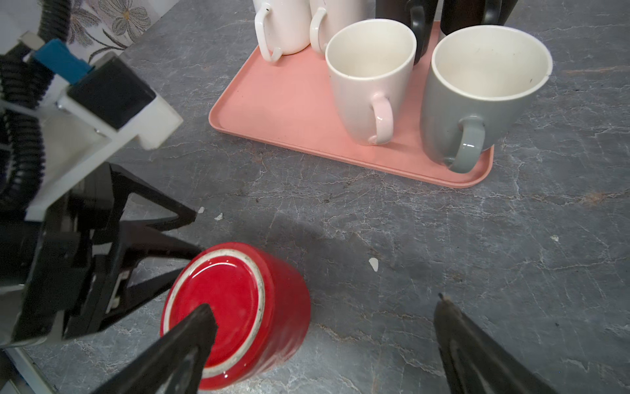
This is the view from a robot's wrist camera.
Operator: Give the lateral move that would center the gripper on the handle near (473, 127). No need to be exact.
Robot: Right 11 cm
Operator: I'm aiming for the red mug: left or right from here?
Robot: Left
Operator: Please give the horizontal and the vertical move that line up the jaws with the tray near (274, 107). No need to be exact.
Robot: Left 7 cm, up 4 cm
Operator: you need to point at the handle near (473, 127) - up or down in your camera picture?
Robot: Up
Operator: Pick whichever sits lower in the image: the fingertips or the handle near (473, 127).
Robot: The fingertips
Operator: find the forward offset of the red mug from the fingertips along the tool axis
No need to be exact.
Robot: 3 cm
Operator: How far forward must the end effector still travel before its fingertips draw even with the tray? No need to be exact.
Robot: 30 cm
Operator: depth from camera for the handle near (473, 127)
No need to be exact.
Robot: 16 cm
